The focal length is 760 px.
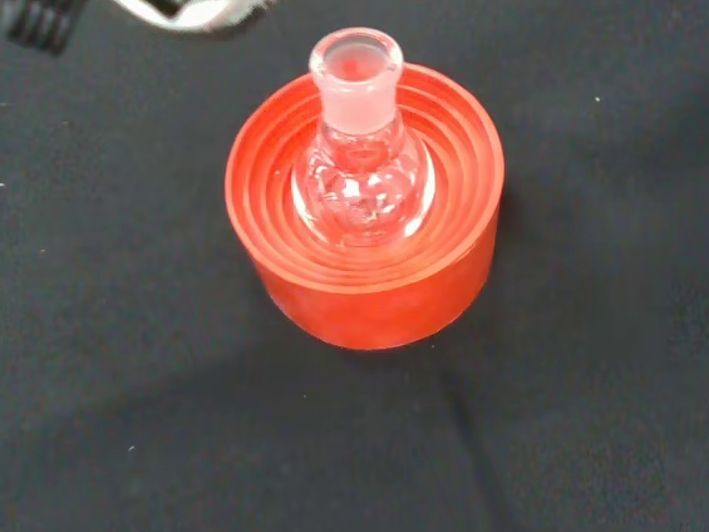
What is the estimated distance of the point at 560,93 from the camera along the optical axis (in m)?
0.325

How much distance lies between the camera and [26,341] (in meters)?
0.298

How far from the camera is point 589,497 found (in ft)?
0.819

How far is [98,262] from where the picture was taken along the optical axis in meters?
0.311

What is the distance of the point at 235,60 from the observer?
0.353 metres

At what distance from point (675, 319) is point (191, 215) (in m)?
0.190

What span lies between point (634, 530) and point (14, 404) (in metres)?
0.220

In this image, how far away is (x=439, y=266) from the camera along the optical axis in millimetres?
240

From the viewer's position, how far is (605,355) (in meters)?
0.270

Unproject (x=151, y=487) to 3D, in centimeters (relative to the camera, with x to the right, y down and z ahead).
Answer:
(-7.0, 7.7, 26.6)

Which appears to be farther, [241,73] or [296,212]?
[241,73]

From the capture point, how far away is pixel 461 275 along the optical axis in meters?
0.254

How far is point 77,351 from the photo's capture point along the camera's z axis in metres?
0.294

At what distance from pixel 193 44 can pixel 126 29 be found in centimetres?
3.7

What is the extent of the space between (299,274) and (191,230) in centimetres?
8.4

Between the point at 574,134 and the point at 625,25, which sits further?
the point at 625,25

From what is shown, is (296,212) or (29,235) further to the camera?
(29,235)

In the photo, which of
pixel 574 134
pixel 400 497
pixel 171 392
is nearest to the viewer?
pixel 400 497

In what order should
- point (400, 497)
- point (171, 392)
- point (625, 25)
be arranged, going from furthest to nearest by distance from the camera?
point (625, 25), point (171, 392), point (400, 497)

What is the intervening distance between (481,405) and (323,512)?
2.55 inches

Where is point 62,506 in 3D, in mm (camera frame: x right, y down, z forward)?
(-101, 83, 267)

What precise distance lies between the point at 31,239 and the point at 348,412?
15.4 cm

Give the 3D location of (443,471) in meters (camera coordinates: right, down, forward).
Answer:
(0.030, 0.069, 0.258)
